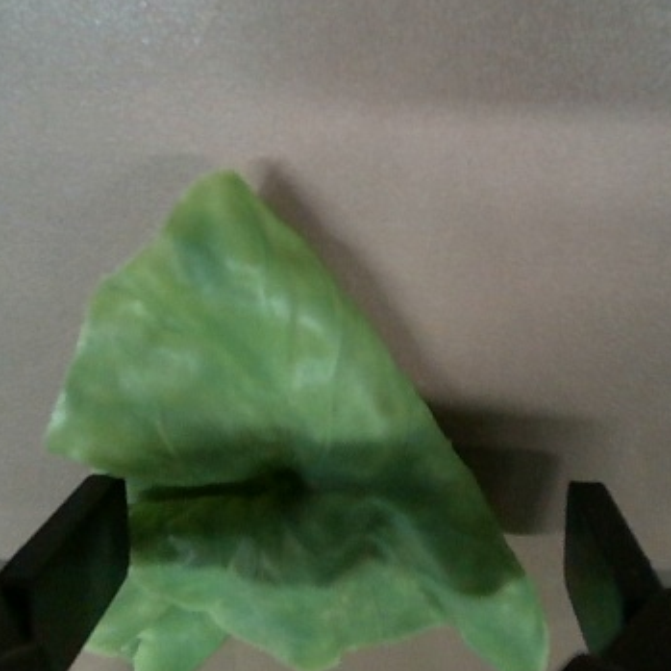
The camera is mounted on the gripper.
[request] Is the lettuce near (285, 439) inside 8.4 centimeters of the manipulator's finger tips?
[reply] yes
